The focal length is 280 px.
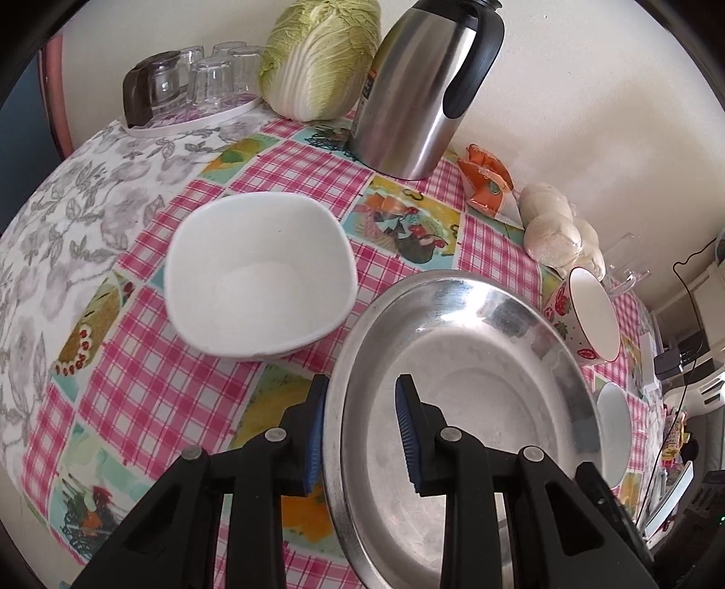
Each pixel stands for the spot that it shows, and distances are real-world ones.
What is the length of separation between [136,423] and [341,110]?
0.417 m

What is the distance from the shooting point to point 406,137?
26.6cm

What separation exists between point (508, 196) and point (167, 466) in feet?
1.442

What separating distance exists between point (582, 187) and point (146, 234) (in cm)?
67.7

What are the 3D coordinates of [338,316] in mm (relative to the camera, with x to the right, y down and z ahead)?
(-12, 2, 142)

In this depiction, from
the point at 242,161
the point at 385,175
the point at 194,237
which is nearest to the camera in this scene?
the point at 194,237

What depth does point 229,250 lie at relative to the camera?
0.608 ft

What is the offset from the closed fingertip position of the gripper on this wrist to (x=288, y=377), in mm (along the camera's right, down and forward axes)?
(-49, 10, 50)

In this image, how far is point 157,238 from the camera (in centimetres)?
19.5

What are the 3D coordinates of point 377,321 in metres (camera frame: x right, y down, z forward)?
(0.008, 0.005, 0.134)

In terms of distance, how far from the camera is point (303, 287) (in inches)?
8.22

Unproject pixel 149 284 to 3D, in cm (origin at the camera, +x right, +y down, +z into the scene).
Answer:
(-17.1, -2.2, 17.7)

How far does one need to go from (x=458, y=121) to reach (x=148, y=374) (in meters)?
0.397

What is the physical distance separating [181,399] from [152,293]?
0.089 meters

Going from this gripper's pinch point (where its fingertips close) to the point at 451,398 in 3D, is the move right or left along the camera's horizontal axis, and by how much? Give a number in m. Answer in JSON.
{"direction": "right", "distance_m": 0.055}

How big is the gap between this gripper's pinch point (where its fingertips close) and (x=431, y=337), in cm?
5.9

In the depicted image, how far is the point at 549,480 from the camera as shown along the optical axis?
0.052 meters

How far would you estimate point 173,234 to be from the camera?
0.661 ft

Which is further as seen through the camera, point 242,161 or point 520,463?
point 242,161

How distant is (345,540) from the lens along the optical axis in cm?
7.1

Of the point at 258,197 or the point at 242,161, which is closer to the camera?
the point at 258,197

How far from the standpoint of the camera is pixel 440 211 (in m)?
0.302

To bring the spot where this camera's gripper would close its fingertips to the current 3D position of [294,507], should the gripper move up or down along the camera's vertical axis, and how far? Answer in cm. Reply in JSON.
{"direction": "down", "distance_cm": 9.0}

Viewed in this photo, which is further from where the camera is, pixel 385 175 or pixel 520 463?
pixel 385 175

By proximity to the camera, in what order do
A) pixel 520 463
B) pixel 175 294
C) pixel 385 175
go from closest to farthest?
pixel 520 463, pixel 175 294, pixel 385 175

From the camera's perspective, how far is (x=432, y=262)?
260mm

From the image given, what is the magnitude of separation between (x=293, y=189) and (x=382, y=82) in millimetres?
156
